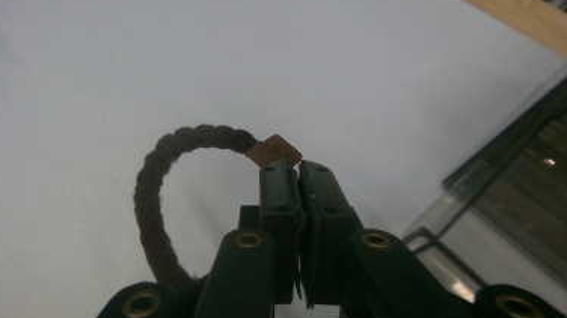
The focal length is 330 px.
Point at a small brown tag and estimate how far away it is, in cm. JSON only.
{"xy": [275, 151], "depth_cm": 9.6}
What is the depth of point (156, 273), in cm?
8.1
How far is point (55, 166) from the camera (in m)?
0.194
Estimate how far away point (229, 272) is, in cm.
6.1
